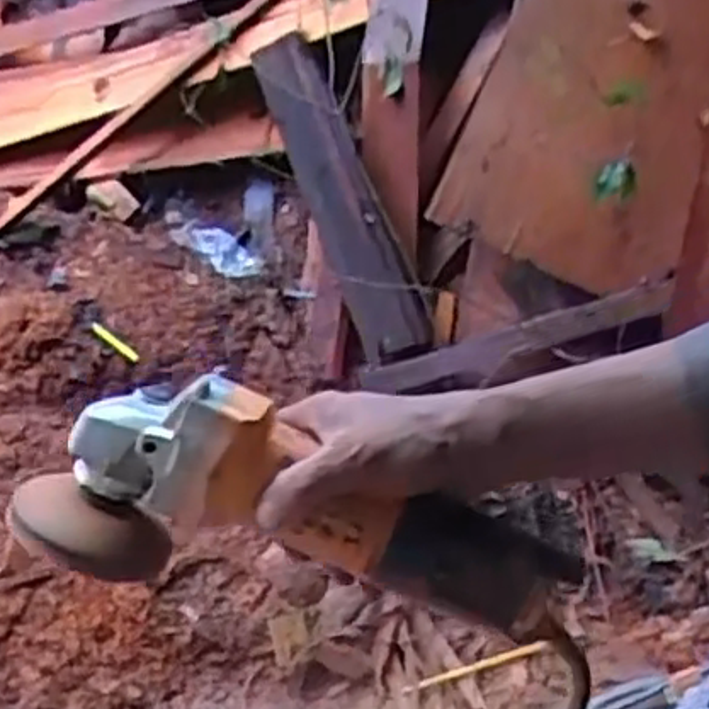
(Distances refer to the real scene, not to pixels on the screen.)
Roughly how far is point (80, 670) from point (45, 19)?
1.26 meters

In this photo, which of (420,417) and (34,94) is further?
(34,94)

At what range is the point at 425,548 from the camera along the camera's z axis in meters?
0.53

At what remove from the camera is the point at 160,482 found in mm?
508

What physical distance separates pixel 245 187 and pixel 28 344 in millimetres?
498

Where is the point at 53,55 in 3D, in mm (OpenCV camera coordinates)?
(-591, -588, 1979)

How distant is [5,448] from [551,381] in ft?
4.01

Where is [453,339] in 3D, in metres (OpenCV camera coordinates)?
(0.152, -0.024, 1.581)

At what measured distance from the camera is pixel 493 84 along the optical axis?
165.6cm

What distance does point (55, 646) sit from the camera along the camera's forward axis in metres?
1.44

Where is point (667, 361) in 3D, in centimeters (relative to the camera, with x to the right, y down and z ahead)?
(15.5, 0.3, 50.9)

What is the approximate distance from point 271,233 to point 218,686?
750 mm

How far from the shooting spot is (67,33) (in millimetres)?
1973

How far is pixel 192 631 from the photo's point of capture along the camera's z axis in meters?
1.48

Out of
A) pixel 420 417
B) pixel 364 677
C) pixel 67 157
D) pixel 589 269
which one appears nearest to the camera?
pixel 420 417

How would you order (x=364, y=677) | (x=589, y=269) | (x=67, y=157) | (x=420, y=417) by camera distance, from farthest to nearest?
(x=67, y=157) → (x=589, y=269) → (x=364, y=677) → (x=420, y=417)

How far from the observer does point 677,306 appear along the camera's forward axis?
1.37 m

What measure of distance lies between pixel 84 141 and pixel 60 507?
1.45m

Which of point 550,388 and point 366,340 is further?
point 366,340

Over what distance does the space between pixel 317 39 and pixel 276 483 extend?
132.8 cm

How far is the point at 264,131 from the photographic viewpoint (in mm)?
1854

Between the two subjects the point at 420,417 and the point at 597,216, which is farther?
the point at 597,216

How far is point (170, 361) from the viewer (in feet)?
5.37
